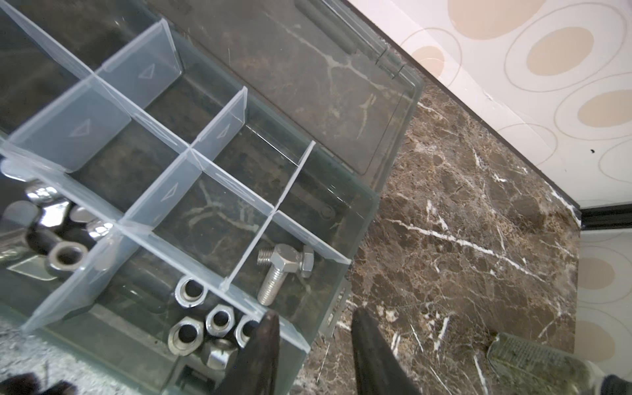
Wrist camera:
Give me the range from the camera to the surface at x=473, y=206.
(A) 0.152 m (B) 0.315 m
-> (B) 0.315 m
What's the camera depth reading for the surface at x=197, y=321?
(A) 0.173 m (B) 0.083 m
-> (A) 0.173 m
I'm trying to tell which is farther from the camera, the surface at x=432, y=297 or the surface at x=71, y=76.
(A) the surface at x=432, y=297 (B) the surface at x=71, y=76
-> (A) the surface at x=432, y=297
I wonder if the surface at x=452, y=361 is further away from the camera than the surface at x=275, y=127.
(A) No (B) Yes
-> (B) Yes
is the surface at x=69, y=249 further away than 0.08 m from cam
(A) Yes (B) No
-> (A) Yes
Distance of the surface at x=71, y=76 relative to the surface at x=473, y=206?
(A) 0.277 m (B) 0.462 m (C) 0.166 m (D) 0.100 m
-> (B) 0.462 m
